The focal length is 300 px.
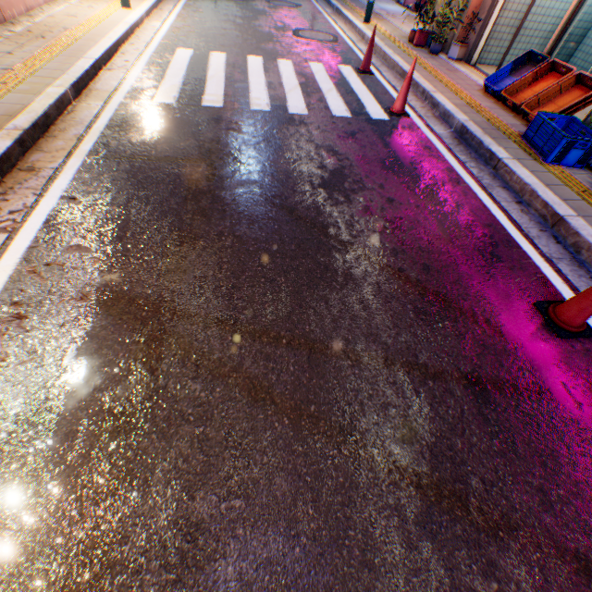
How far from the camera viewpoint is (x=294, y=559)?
1.51 meters

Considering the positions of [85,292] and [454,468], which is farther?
[85,292]

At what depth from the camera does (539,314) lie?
9.11 ft

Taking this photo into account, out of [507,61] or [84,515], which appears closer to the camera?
[84,515]

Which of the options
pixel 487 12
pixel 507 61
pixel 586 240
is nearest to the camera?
pixel 586 240

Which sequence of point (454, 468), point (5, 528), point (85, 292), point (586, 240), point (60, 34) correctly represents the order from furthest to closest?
1. point (60, 34)
2. point (586, 240)
3. point (85, 292)
4. point (454, 468)
5. point (5, 528)

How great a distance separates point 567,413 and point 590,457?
29 centimetres

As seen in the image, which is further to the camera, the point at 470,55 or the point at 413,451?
the point at 470,55

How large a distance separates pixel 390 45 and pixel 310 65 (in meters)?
3.15

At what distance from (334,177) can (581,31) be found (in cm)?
961

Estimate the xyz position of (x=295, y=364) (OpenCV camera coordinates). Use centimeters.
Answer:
(0, 51, 219)

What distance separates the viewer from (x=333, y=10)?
12.2 meters

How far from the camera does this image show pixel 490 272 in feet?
10.1

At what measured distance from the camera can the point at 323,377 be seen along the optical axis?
7.04 feet

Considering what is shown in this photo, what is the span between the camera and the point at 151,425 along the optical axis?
5.99 ft

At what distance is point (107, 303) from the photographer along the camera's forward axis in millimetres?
2334

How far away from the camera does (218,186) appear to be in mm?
3508

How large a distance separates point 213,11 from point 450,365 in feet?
42.2

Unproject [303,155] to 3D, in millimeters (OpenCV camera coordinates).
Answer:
(112, -1994, 4211)

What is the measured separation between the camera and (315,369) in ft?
7.16

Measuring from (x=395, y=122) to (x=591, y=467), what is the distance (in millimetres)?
5494

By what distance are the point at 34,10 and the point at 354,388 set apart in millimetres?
10144

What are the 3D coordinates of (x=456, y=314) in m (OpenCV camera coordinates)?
(1.44, 0.17, 2.66)
